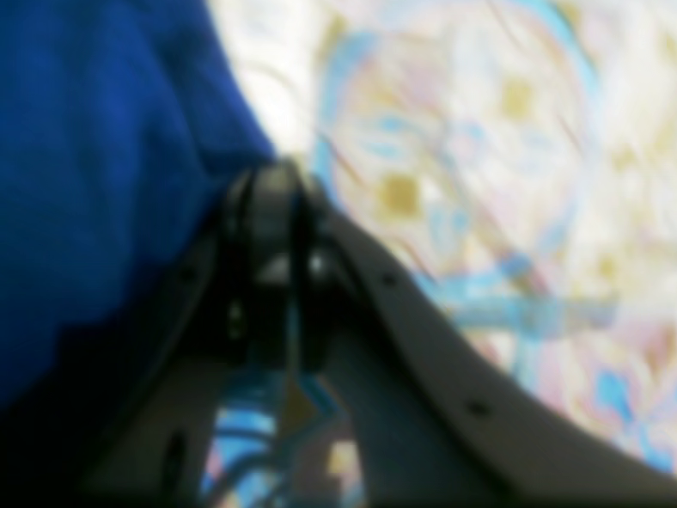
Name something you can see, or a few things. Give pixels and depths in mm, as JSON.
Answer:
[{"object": "pastel tile-patterned cloth", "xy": [548, 137], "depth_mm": 149}]

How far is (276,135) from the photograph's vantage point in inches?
5.15

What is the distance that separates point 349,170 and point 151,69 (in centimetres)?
6.0

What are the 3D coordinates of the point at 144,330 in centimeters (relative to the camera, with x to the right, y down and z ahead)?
(-2.9, 1.2, 6.9)

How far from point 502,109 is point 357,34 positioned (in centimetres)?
4.9

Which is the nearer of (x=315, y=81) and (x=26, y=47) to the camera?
(x=26, y=47)

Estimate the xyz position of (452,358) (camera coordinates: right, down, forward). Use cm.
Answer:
(1.5, 1.4, 6.8)

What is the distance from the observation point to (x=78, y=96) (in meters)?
0.110

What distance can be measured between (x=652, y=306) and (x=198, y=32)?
171 mm

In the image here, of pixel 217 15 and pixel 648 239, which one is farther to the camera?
pixel 648 239

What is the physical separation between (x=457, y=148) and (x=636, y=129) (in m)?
0.057

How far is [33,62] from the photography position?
10.5 centimetres

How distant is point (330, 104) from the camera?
13.2 centimetres

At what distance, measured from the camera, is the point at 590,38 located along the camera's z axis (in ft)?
0.471

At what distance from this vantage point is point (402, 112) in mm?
137

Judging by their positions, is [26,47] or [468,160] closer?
[26,47]

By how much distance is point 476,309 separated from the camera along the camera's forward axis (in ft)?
0.525

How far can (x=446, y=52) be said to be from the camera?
0.444ft
